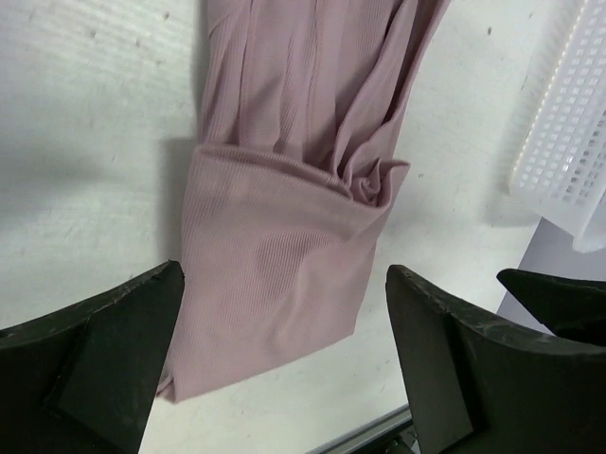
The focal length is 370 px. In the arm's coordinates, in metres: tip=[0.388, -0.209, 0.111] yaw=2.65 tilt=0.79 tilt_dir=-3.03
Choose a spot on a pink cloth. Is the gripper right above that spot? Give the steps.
Pink cloth: pixel (295, 180)
Where the gripper would land: (199, 215)
Error right in the image ≈ 0.056 m
Error up in the image ≈ 0.011 m
Image right, in the arm's axes = (cos(yaw), sin(yaw)) = (cos(2.65), sin(2.65)) = (-0.882, 0.472)
Image up, in the arm's axes = (-sin(yaw), cos(yaw)) = (-0.472, -0.882)
Move = error right × image right + error up × image up = 0.056 × (-0.882, 0.472) + 0.011 × (-0.472, -0.882) = (-0.055, 0.017) m
New position = tip + move = (0.388, -0.209) + (-0.055, 0.017) = (0.333, -0.192) m
Length of the move = √((-0.055)² + 0.017²) = 0.058 m
Lined up (within 0.02 m)? 0.058 ≥ 0.02, so no
